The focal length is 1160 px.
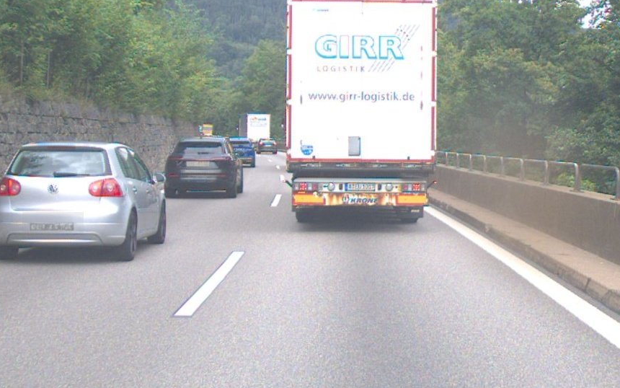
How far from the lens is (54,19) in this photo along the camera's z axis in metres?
26.6

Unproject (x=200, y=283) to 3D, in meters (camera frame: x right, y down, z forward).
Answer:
(-1.18, 0.91, 12.72)

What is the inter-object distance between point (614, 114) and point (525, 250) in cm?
2493

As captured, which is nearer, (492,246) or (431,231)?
(492,246)

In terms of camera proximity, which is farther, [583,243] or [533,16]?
[533,16]

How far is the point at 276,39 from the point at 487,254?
5.28m

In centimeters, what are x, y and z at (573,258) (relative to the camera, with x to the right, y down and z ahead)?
(320, 75, 1398)

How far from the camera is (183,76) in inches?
2197

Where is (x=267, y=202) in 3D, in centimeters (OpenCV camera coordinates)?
(-108, 19, 3010)

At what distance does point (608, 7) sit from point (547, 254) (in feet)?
86.0

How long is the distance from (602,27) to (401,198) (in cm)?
1944

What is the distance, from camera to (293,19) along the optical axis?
1910 cm

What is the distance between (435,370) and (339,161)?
11269mm

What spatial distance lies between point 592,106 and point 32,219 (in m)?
27.9

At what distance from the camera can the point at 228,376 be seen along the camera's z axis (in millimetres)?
7686

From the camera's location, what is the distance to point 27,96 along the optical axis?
25168 mm

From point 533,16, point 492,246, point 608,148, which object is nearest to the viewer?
point 492,246

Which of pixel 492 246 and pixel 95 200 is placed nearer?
pixel 95 200

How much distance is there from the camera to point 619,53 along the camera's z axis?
33722 millimetres

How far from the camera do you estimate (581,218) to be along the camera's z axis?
16.1m

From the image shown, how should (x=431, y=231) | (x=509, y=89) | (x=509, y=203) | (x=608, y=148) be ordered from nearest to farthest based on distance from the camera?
(x=431, y=231) → (x=509, y=203) → (x=608, y=148) → (x=509, y=89)

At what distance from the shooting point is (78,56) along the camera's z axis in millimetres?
30511

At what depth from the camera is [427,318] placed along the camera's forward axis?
33.9ft
